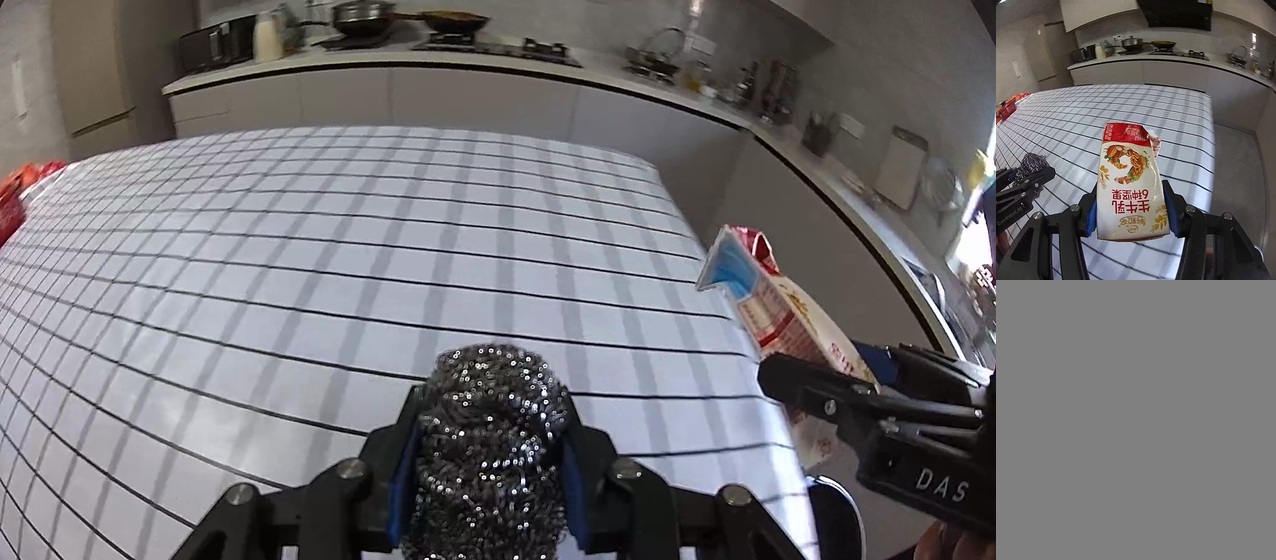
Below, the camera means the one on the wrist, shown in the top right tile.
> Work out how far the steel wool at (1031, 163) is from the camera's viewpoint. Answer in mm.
135 millimeters
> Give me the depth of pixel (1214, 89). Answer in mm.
1259 millimeters
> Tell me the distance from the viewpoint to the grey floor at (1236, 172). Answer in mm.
1034 millimeters
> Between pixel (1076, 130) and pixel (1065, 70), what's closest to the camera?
pixel (1076, 130)
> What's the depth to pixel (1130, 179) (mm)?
99 millimeters
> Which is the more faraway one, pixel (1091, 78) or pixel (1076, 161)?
pixel (1091, 78)
